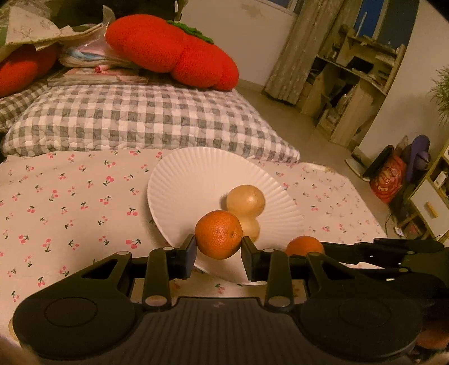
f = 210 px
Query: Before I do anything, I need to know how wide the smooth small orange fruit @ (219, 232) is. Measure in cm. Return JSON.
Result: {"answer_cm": 3.4}
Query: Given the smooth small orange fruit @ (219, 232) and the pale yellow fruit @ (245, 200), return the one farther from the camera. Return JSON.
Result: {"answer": "pale yellow fruit"}
